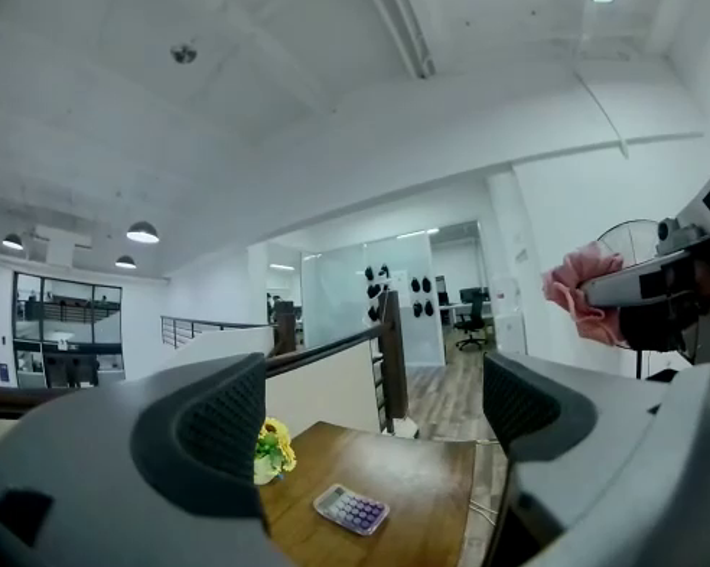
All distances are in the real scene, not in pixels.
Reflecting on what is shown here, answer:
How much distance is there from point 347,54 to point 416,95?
877mm

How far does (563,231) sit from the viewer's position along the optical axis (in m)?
1.152

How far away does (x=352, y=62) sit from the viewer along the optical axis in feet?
5.323

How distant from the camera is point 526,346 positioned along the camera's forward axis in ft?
6.629

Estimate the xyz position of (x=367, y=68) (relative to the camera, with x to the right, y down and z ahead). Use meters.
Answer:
(0.075, -2.328, 1.686)

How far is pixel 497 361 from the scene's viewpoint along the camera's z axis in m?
0.094

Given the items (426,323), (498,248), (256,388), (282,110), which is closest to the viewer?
(256,388)

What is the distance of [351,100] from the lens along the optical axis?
6.830 feet

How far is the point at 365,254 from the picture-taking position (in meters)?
4.216

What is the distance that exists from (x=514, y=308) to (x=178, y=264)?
6369mm

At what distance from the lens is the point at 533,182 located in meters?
1.232

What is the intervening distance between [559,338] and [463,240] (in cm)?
306.8

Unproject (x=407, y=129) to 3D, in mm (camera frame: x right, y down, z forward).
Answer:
(487, -1478, 1722)

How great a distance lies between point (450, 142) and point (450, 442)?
80.29 inches

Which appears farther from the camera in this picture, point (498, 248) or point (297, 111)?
point (498, 248)

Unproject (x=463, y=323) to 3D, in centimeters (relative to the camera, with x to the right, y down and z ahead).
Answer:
(225.7, 90.2, 424.9)

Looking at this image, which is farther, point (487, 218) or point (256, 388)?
point (487, 218)

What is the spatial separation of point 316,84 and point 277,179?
4.270 ft

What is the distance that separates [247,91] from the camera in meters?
1.886

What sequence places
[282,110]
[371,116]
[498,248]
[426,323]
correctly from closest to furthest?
[371,116] < [282,110] < [498,248] < [426,323]

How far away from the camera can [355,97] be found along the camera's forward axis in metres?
2.051

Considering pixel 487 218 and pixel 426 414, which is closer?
pixel 426 414

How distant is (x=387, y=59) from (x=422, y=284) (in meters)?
3.267
